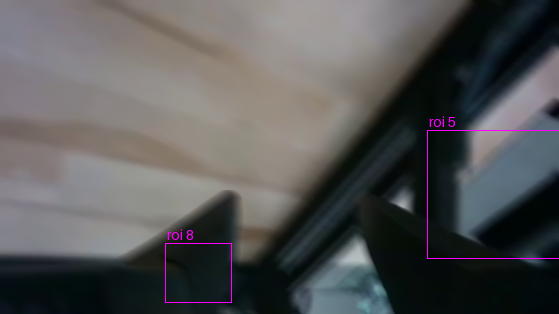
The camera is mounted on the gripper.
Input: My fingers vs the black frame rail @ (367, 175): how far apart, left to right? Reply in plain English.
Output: 2.3 inches to the right to line up with the black frame rail @ (367, 175).
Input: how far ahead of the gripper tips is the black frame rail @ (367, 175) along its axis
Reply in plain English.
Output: About 4.1 inches, forward only.
